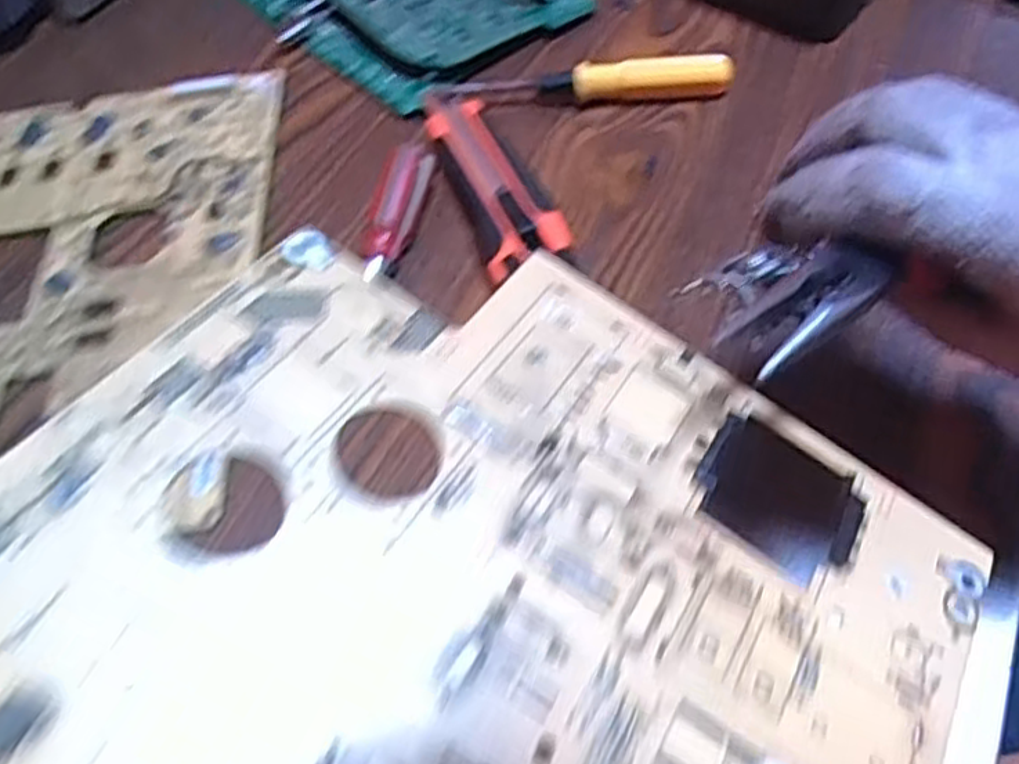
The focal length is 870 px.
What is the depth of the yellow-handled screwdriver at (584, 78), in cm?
47.7
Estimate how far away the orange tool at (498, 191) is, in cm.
43.9
